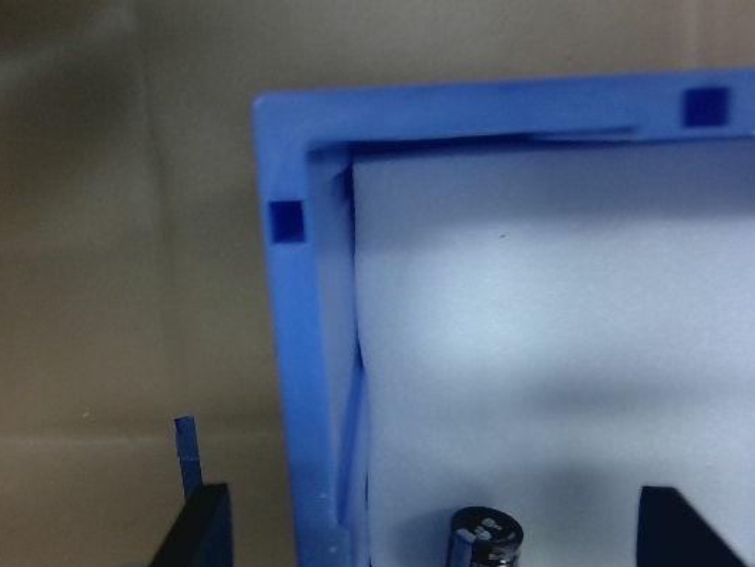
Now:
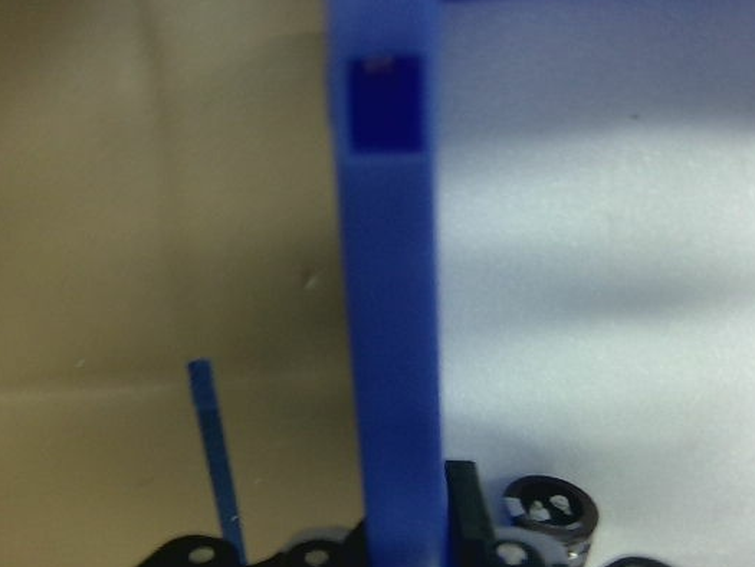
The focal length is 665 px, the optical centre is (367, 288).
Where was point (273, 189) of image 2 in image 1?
[262, 272]
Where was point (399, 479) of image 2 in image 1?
moved
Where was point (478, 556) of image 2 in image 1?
on the gripper
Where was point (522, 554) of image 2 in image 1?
on the gripper
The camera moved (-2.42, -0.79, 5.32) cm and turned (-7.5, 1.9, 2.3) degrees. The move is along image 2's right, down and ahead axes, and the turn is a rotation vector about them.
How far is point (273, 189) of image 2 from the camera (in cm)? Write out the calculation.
Same point in image 1: (262, 272)
Lens distortion: small
With the camera's turn undone = (262, 272) rotated by (7.5, -1.9, -2.3) degrees = (236, 189)
Disparity in x = 236 - 273 = -37 px
Pixels from centre = 236 - 367 = -131 px
Depth = (focal length × move right - pixels from centre × move ahead) / disparity = (665 × (-2.42) - (-131) × 5.32) / (-37) = (-1609.3 - (-696.92)) / (-37) = -912.38 / (-37) = 24.7 cm
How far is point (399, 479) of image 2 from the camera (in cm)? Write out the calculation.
Same point in image 1: it moved, so can't triangulate
Depth by eye ≈ 10.9 cm
